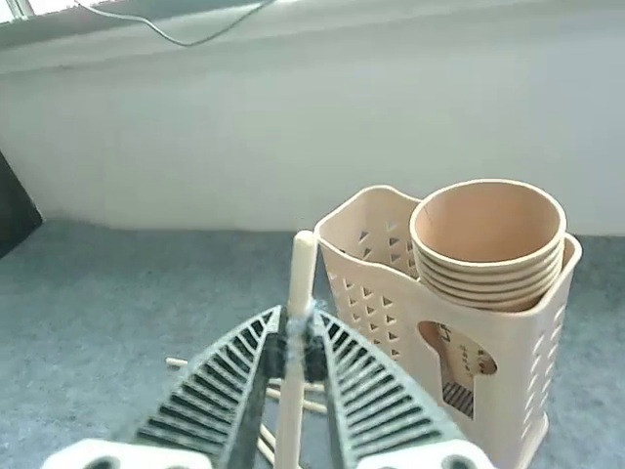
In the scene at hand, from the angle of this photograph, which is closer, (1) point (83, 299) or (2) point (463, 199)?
(2) point (463, 199)

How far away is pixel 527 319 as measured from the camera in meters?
0.209

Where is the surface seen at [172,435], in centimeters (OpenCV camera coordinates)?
(-2.8, 3.6, 8.0)

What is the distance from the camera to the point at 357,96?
0.467 metres

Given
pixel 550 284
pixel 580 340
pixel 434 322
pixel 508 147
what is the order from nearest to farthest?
1. pixel 550 284
2. pixel 434 322
3. pixel 580 340
4. pixel 508 147

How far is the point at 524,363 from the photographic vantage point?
23.1cm

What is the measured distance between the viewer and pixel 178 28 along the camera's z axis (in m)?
0.447

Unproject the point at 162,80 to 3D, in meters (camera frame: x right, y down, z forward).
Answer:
(-0.193, -0.185, 0.528)

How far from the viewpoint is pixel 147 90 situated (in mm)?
542

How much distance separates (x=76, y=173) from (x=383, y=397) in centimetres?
70.9

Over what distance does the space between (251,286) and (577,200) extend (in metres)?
0.367

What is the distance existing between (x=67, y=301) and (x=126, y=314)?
103 mm

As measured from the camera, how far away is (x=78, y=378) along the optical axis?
1.459ft

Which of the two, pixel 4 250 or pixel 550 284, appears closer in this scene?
pixel 550 284

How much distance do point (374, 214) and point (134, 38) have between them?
13.50 inches

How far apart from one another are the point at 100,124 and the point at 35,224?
0.286 metres

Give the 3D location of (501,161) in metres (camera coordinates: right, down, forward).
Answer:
(0.186, -0.077, 0.462)

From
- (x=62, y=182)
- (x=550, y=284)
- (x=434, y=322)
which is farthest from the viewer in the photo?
(x=62, y=182)

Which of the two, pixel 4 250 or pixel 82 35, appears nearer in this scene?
pixel 82 35

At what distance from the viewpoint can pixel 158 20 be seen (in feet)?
1.478

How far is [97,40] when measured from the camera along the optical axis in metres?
0.489

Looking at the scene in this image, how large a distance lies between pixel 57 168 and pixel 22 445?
0.433 m

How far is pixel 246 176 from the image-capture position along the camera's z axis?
57.5 centimetres
